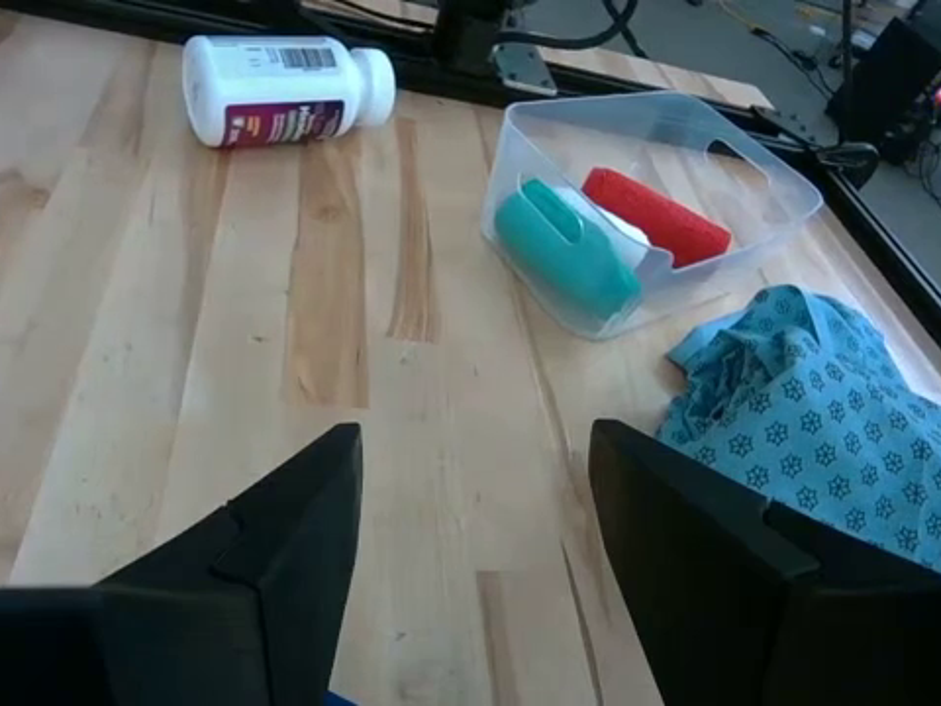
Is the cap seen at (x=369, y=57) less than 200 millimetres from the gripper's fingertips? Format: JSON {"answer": false}
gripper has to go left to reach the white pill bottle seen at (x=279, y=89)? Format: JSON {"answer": true}
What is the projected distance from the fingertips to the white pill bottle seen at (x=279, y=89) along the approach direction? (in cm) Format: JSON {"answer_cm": 33.3}
